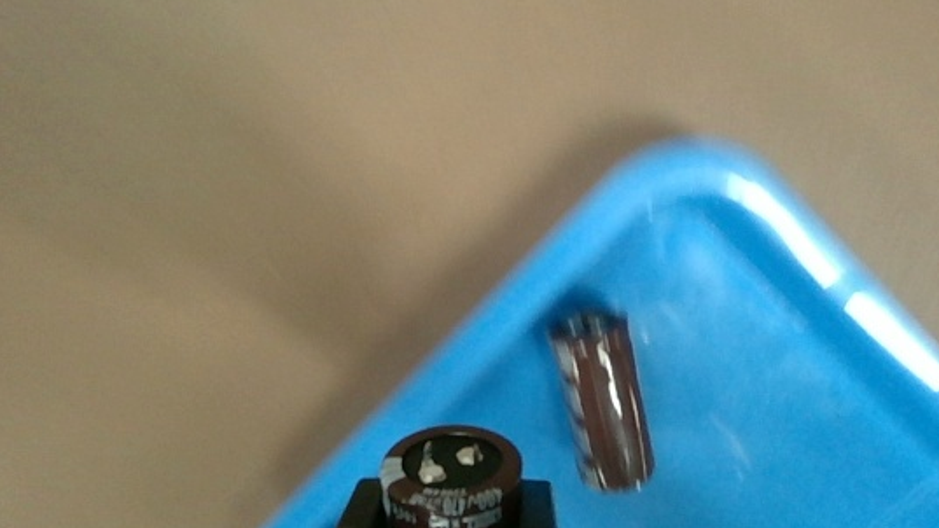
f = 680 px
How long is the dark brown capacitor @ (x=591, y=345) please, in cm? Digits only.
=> 6.4
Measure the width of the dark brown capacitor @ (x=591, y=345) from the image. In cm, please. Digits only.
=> 2.4
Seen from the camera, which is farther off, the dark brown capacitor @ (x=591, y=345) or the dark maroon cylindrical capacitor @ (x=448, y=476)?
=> dark brown capacitor
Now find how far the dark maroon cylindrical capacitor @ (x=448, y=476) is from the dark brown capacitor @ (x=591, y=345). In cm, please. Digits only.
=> 10.0
